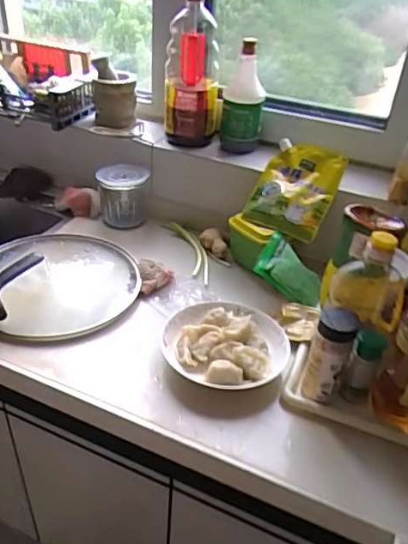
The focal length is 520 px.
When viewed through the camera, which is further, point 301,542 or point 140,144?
point 140,144

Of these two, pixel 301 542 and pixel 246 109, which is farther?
pixel 246 109

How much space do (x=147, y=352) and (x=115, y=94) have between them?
0.669 metres

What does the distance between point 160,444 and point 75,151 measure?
0.833 metres

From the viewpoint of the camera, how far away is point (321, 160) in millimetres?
1074

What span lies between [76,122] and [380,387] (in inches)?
36.97

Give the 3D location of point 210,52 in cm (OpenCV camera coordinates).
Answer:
(1.1, -45.8, 113.5)

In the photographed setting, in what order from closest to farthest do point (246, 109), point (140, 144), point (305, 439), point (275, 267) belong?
point (305, 439)
point (275, 267)
point (246, 109)
point (140, 144)

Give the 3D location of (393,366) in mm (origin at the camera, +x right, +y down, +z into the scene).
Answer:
(283, 143, 783)

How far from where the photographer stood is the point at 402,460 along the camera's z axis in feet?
2.330

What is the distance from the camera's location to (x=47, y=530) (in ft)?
3.948

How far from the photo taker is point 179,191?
1258 millimetres

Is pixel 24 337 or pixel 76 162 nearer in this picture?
pixel 24 337

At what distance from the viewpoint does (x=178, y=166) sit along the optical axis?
1.237 m

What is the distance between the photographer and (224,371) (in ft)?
2.661

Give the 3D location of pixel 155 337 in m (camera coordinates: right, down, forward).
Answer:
(-0.085, 0.114, 0.891)

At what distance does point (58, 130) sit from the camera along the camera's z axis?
129.2 centimetres

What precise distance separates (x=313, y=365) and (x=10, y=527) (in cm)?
105.5

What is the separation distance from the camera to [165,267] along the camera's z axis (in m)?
1.051

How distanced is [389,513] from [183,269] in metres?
0.612

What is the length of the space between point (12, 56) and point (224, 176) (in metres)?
0.699

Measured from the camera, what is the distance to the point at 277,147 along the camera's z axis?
1.201 m

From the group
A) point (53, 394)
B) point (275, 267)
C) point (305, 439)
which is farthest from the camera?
point (275, 267)
